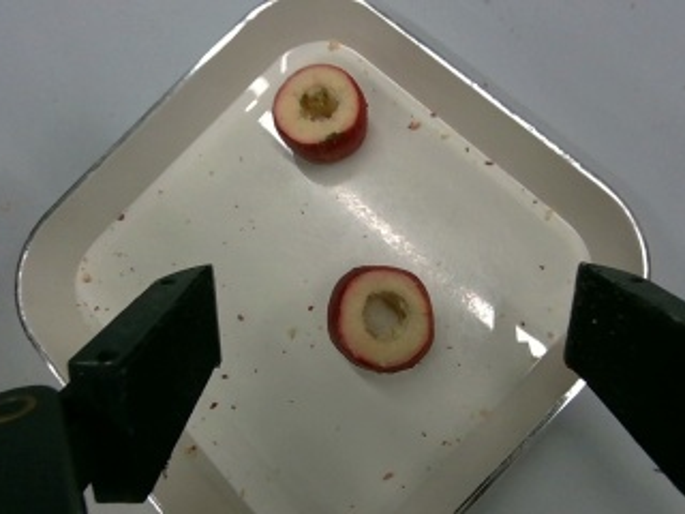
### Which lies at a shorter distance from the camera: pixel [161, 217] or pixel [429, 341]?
Pixel [429, 341]

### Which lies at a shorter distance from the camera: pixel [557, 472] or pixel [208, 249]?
Pixel [557, 472]

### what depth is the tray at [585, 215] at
Approximately 13.4 centimeters

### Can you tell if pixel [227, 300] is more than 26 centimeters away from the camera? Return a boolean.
False

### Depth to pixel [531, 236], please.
Approximately 14.3 centimeters

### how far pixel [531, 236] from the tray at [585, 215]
Approximately 1.6 centimeters

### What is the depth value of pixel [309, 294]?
Approximately 15.0 centimeters

